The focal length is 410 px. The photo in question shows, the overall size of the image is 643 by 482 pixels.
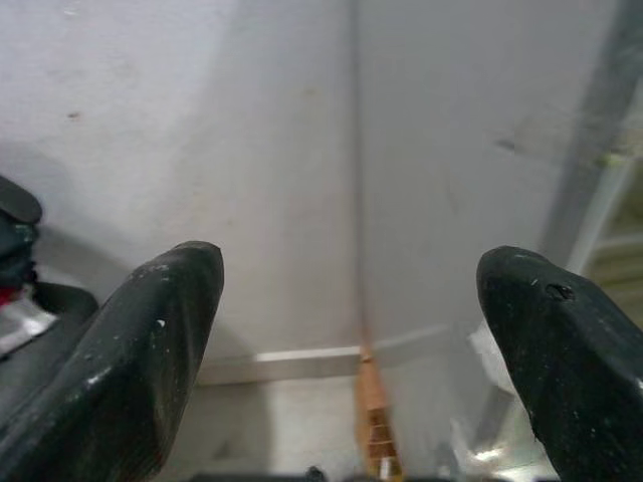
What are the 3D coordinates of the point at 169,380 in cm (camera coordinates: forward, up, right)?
(6.9, -2.3, -2.6)

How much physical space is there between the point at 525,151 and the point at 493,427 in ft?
0.650

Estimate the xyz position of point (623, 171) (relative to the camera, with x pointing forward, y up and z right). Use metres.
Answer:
(0.161, 0.029, 0.118)

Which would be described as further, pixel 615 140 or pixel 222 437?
pixel 222 437

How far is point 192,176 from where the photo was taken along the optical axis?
64.4 centimetres

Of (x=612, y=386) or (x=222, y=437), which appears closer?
(x=612, y=386)

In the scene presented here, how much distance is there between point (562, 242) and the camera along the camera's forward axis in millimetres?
183

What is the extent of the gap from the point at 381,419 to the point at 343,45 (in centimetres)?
59.8

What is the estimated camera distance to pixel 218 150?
24.44 inches

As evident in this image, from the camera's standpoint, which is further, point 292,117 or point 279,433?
point 279,433

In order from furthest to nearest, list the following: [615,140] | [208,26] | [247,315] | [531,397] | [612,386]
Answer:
[247,315] → [208,26] → [615,140] → [531,397] → [612,386]

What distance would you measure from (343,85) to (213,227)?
1.051 feet

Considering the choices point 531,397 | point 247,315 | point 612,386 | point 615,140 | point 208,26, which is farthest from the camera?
point 247,315

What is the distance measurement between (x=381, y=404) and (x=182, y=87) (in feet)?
1.919

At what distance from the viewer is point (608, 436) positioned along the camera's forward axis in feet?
0.197

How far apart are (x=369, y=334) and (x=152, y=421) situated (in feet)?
2.339

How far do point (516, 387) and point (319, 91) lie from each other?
0.547 metres

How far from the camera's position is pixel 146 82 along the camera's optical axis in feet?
1.826

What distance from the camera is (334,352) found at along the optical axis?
90.6 cm

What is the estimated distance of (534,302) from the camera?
0.076 m

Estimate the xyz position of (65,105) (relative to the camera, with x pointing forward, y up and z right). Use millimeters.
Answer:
(567, 191, -358)

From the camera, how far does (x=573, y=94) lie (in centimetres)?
14.6

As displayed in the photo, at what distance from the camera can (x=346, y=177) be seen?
0.656 meters
